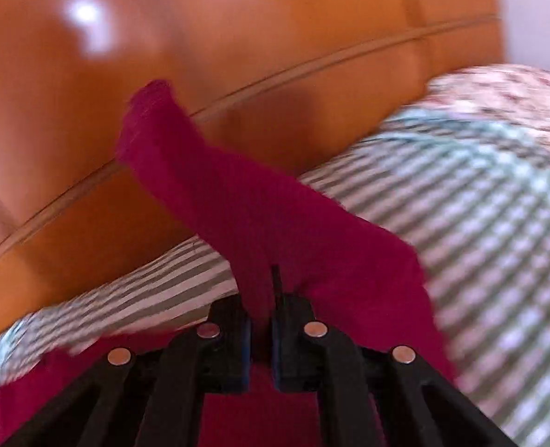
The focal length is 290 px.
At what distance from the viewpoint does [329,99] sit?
399mm

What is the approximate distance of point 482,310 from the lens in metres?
0.176

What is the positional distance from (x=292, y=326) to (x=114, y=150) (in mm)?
373

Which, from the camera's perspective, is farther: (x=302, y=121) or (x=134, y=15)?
(x=302, y=121)

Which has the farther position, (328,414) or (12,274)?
(12,274)

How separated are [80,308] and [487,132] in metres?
0.626

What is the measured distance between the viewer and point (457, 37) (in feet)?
1.281

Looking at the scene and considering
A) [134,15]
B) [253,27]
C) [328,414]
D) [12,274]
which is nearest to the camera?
[328,414]

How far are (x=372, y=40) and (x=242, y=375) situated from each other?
1.538 ft

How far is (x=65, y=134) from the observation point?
305 millimetres

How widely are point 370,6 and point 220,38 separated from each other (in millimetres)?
243

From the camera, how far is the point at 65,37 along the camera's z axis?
0.232 metres

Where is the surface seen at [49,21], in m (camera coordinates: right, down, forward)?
(-0.291, -0.261, 0.208)

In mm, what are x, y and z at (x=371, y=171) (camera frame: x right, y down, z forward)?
(122, -63, 340)

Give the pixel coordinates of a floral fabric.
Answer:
(511, 98)

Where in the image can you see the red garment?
(256, 219)

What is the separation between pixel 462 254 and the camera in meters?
0.219

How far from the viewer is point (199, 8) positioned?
27.5 cm

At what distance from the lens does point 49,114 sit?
280mm
